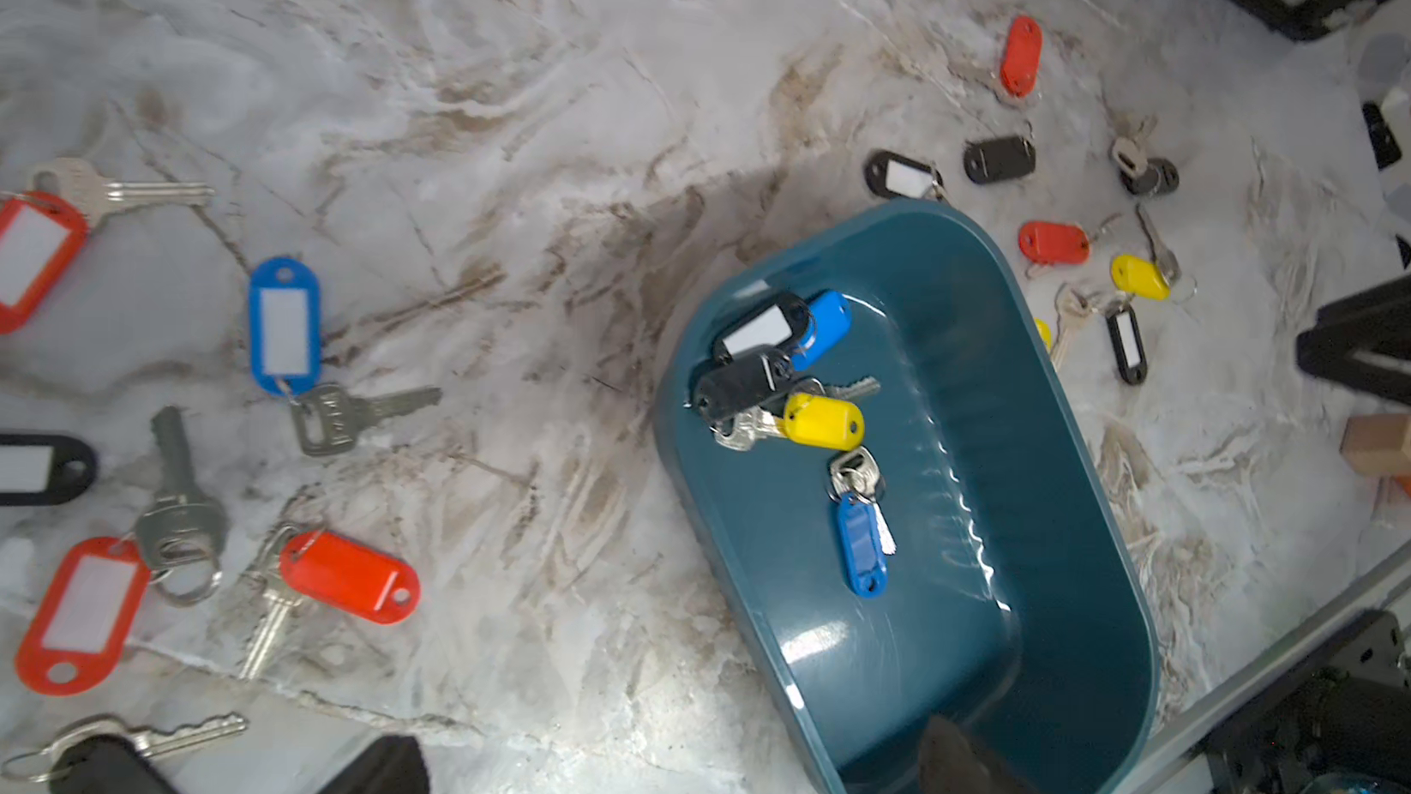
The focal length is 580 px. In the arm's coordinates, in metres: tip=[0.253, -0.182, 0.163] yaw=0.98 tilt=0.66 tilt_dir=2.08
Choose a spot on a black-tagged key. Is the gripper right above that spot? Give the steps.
Black-tagged key: pixel (110, 786)
Going straight down, the gripper lands at: (552, 605)
Error right in the image ≈ -0.142 m
Error up in the image ≈ -0.046 m
Image right, in the arm's axes = (cos(yaw), sin(yaw)) = (cos(0.98), sin(0.98)) = (0.557, 0.830)
Image up, in the arm's axes = (-sin(yaw), cos(yaw)) = (-0.830, 0.557)
Move = error right * image right + error up * image up = -0.142 * (0.557, 0.830) + (-0.046) * (-0.830, 0.557) = (-0.041, -0.143) m
Target = tip + move = (0.253, -0.182) + (-0.041, -0.143) = (0.212, -0.325) m
Length of the move = sqrt((-0.041)^2 + (-0.143)^2) = 0.149 m
Lined up (within 0.02 m)? 0.149 >= 0.02, so no
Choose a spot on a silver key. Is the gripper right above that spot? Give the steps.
Silver key: pixel (98, 196)
Going straight down, the gripper lands at: (552, 605)
Error right in the image ≈ -0.158 m
Error up in the image ≈ 0.139 m
Image right, in the arm's axes = (cos(yaw), sin(yaw)) = (cos(0.98), sin(0.98)) = (0.557, 0.830)
Image up, in the arm's axes = (-sin(yaw), cos(yaw)) = (-0.830, 0.557)
Move = error right * image right + error up * image up = -0.158 * (0.557, 0.830) + 0.139 * (-0.830, 0.557) = (-0.203, -0.054) m
Target = tip + move = (0.253, -0.182) + (-0.203, -0.054) = (0.050, -0.236) m
Length of the move = sqrt((-0.203)^2 + (-0.054)^2) = 0.210 m
Lined up (within 0.02 m)? 0.210 >= 0.02, so no
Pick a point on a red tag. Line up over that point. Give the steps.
Red tag: pixel (69, 651)
Going straight down, the gripper lands at: (552, 605)
Error right in the image ≈ -0.145 m
Error up in the image ≈ -0.001 m
Image right, in the arm's axes = (cos(yaw), sin(yaw)) = (cos(0.98), sin(0.98)) = (0.557, 0.830)
Image up, in the arm's axes = (-sin(yaw), cos(yaw)) = (-0.830, 0.557)
Move = error right * image right + error up * image up = -0.145 * (0.557, 0.830) + (-0.001) * (-0.830, 0.557) = (-0.080, -0.121) m
Target = tip + move = (0.253, -0.182) + (-0.080, -0.121) = (0.173, -0.303) m
Length of the move = sqrt((-0.080)^2 + (-0.121)^2) = 0.145 m
Already lined up (within 0.02 m)? 0.145 >= 0.02, so no
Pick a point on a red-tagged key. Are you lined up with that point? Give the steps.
Red-tagged key: pixel (338, 572)
Going straight down, the gripper lands at: (552, 605)
Error right in the image ≈ -0.078 m
Error up in the image ≈ 0.016 m
Image right, in the arm's axes = (cos(yaw), sin(yaw)) = (cos(0.98), sin(0.98)) = (0.557, 0.830)
Image up, in the arm's axes = (-sin(yaw), cos(yaw)) = (-0.830, 0.557)
Move = error right * image right + error up * image up = -0.078 * (0.557, 0.830) + 0.016 * (-0.830, 0.557) = (-0.057, -0.056) m
Target = tip + move = (0.253, -0.182) + (-0.057, -0.056) = (0.196, -0.238) m
Length of the move = sqrt((-0.057)^2 + (-0.056)^2) = 0.080 m
Lined up (within 0.02 m)? 0.080 >= 0.02, so no
